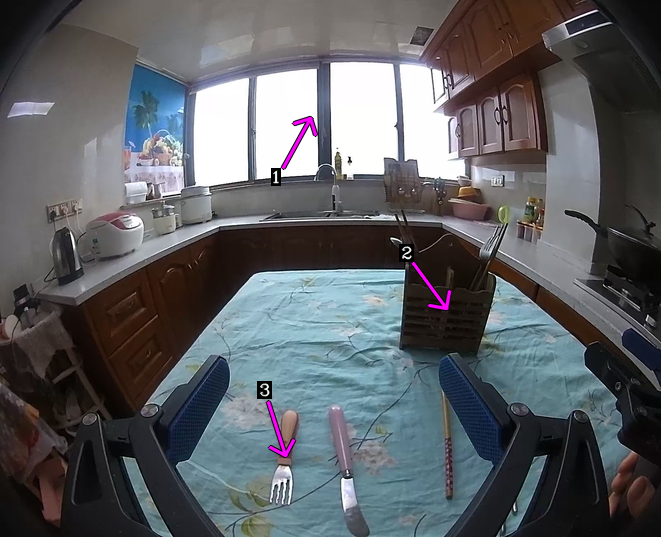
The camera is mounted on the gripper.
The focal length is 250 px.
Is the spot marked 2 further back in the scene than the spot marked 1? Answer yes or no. no
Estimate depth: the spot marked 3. I'd estimate 0.231 metres.
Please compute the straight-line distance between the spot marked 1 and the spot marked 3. Looks like 2.267 metres.
